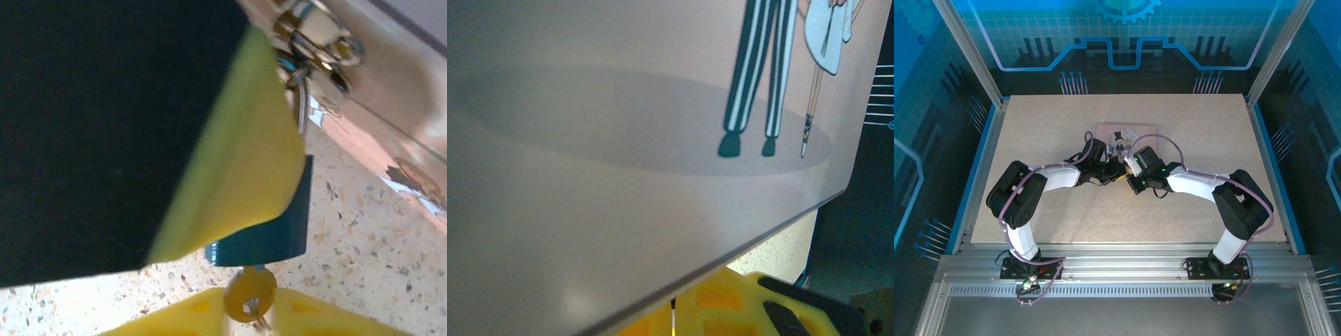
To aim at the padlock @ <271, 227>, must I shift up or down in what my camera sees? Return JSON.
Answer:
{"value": "up"}
